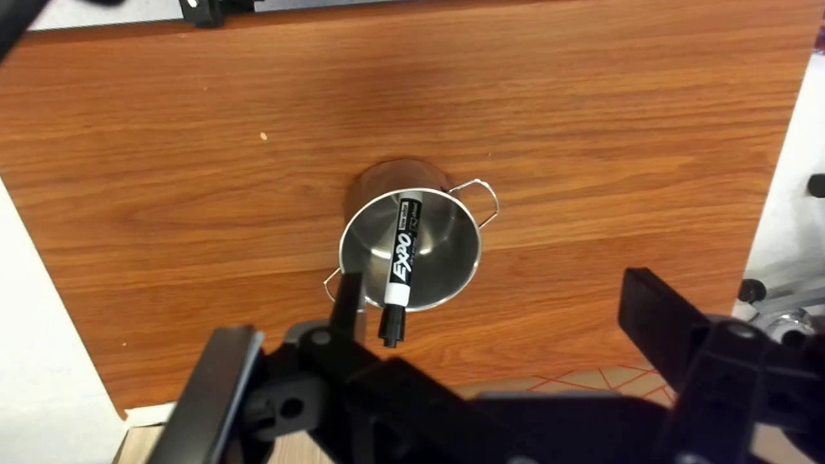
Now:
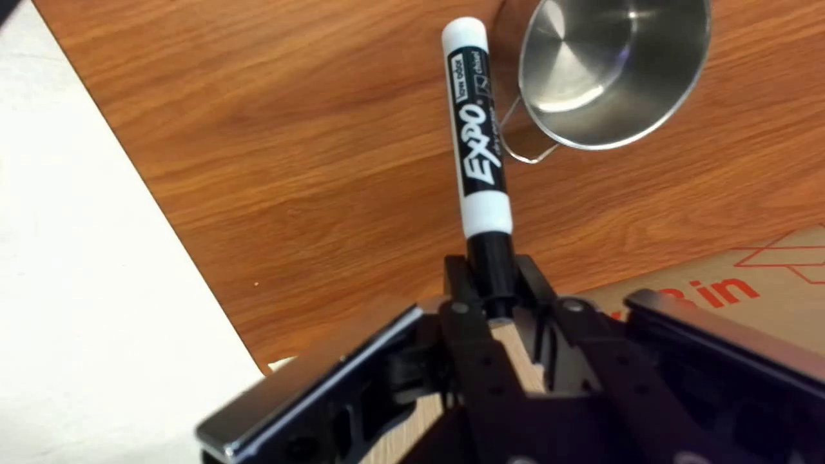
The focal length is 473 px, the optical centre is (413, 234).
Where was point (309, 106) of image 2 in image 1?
[191, 220]
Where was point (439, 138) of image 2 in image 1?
[295, 261]
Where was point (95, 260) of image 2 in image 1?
[3, 239]
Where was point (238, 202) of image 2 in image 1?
[118, 280]
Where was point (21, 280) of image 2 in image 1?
out of view
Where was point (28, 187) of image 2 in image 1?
out of view
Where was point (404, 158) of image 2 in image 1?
[266, 270]
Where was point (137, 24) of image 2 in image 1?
[52, 138]
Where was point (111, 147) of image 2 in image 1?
hidden
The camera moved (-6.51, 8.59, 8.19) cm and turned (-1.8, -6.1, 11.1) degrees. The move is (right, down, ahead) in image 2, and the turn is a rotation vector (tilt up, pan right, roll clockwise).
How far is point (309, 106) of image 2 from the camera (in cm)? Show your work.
In image 1: (191, 220)
Lens distortion: small
Corrected for the turn = (191, 220) rotated by (1.8, 6.1, -11.1) degrees = (249, 243)
Shift in y = 243 - 106 = 137 px
Pixels from centre = 243 - 234 = 9 px
Depth = (focal length × move down - pixels from centre × move ahead) / shift = (473 × 8.59 - 9 × 8.19) / 137 = (4063.07 - 73.71) / 137 = 3989.36 / 137 = 29.1 cm
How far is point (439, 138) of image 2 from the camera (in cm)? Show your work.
In image 1: (295, 261)
Lens distortion: small
Corrected for the turn = (295, 261) rotated by (1.8, 6.1, -11.1) degrees = (353, 263)
Shift in y = 263 - 138 = 125 px
Pixels from centre = 263 - 234 = 29 px
Depth = (focal length × move down - pixels from centre × move ahead) / shift = (473 × 8.59 - 29 × 8.19) / 125 = (4063.07 - 237.51) / 125 = 3825.56 / 125 = 30.6 cm
